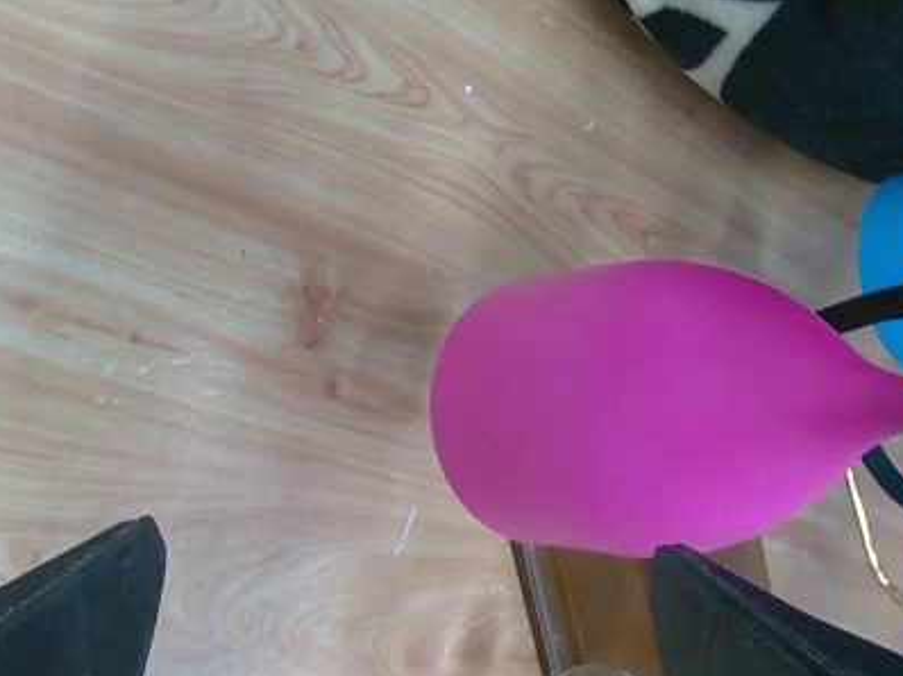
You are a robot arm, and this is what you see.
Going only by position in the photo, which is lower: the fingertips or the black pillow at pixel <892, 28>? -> The fingertips
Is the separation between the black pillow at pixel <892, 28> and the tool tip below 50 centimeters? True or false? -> True
